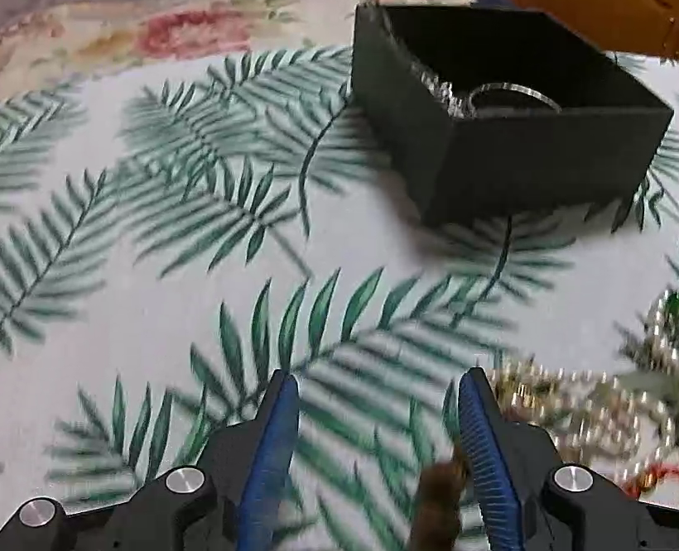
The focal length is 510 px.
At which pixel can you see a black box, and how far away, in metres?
(514, 182), 0.206 metres

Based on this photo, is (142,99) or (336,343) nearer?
(336,343)

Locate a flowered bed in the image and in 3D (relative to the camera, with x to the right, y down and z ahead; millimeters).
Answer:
(183, 25), at (-379, -583, 1060)

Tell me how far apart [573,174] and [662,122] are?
0.055 metres

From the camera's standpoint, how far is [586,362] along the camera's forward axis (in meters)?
0.174

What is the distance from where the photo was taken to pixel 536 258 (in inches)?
8.19

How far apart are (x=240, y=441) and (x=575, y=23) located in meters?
1.965

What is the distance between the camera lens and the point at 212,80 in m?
0.297

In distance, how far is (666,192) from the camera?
9.75 inches

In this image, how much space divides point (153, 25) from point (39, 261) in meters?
1.098

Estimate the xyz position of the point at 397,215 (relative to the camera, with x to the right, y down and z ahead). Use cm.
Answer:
(2.6, -2.6, 22.2)

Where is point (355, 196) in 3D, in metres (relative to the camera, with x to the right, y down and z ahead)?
(0.007, -0.036, 0.230)

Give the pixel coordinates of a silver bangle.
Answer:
(514,99)

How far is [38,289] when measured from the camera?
0.187 metres

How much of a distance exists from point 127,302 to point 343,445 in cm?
9.8

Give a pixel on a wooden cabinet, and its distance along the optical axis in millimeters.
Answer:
(671, 8), 1141 millimeters

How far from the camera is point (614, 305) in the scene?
192mm

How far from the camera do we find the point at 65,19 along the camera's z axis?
1043 millimetres

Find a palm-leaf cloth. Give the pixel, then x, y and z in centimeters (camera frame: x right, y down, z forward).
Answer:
[133, 273], at (-8.3, 0.0, 19.5)

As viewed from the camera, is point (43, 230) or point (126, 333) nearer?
point (126, 333)

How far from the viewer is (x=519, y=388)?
6.45 inches

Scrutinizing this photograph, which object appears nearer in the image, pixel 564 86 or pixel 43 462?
pixel 43 462
